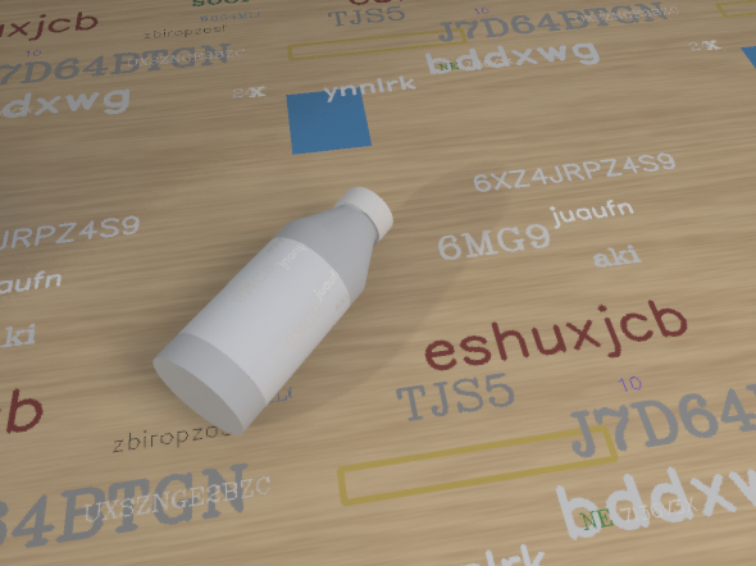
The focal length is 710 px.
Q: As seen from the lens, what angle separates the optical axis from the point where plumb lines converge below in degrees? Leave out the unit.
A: 37
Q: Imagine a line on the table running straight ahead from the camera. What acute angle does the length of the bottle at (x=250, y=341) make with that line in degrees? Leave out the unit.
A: 36
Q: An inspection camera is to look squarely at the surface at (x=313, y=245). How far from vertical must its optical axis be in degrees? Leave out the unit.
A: 11
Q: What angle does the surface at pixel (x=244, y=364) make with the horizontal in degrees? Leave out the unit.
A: 41
